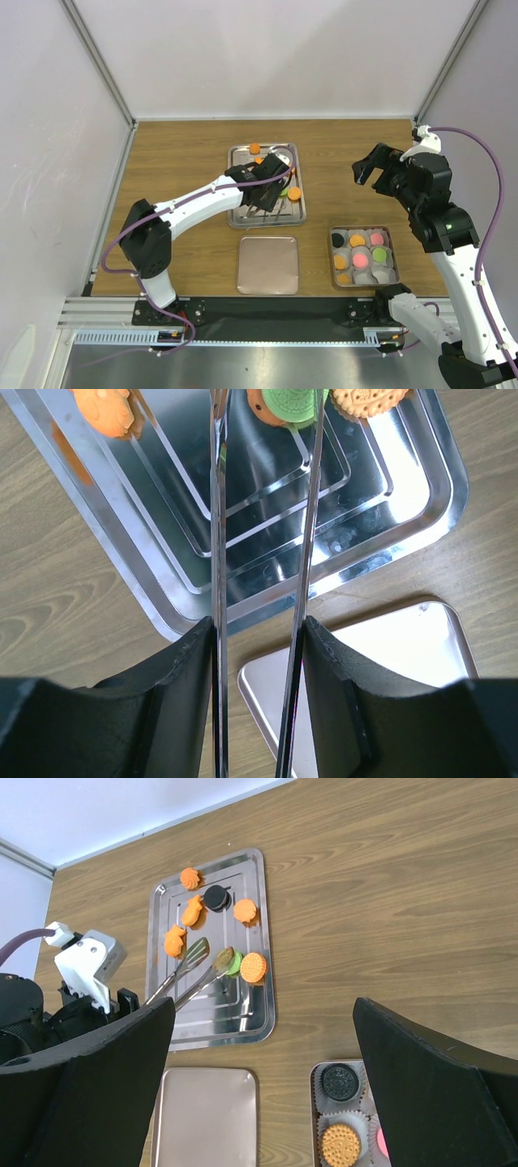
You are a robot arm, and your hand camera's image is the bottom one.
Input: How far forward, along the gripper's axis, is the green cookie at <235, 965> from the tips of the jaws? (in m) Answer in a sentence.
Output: Only counting the approach direction, the green cookie at <235, 965> is forward of the fingertip plane by 0.263 m.
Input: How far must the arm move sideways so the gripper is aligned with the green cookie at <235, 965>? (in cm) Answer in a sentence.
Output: The left-right offset of the green cookie at <235, 965> with respect to the end effector is 4.3 cm to the left.
